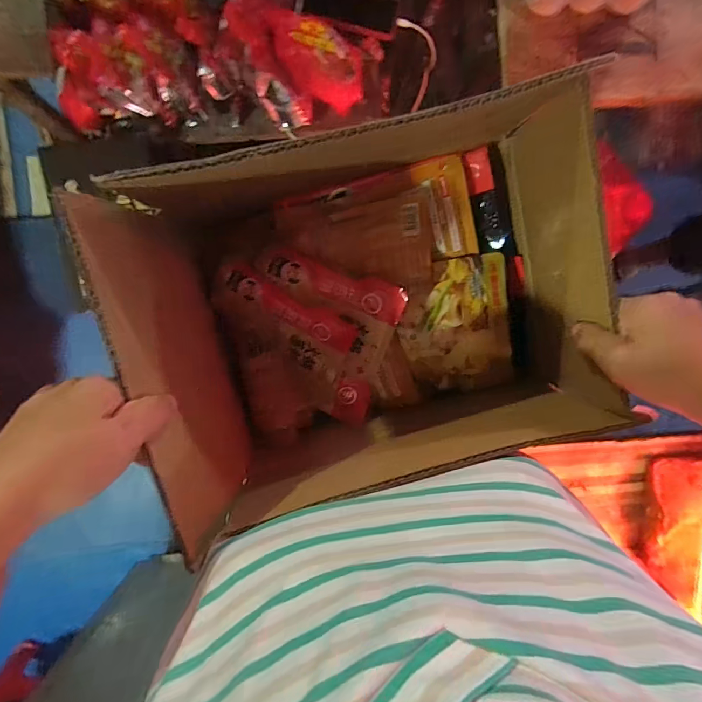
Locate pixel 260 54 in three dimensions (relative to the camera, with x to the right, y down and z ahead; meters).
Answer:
(-0.120, -0.394, 0.536)

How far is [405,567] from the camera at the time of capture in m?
0.231

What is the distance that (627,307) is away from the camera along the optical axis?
0.299m

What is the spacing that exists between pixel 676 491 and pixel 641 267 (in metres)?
0.902

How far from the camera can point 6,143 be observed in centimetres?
137.8

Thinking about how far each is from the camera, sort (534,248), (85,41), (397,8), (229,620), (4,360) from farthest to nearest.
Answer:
(4,360) > (397,8) > (85,41) > (534,248) > (229,620)

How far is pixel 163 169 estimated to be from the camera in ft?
0.782

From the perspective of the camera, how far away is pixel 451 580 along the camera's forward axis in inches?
8.53

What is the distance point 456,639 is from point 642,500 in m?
0.786

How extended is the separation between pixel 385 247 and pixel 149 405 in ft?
0.920

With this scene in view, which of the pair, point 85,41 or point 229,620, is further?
point 85,41

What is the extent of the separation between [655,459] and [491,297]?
1.909 ft

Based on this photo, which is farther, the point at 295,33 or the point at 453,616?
the point at 295,33

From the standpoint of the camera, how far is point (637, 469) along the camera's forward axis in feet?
2.517

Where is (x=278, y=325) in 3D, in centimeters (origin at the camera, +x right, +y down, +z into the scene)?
(-8.0, -2.8, 44.3)

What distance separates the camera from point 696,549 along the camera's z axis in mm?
658

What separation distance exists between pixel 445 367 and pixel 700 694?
1.075 feet

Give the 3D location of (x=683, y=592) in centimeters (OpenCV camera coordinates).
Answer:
(56.8, 41.2, 68.9)

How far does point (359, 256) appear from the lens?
43.7 centimetres

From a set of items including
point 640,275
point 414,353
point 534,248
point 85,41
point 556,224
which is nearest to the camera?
point 556,224

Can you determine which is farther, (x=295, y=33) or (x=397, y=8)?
(x=397, y=8)

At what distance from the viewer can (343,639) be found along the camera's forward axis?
190 mm

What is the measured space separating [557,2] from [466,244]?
0.468m
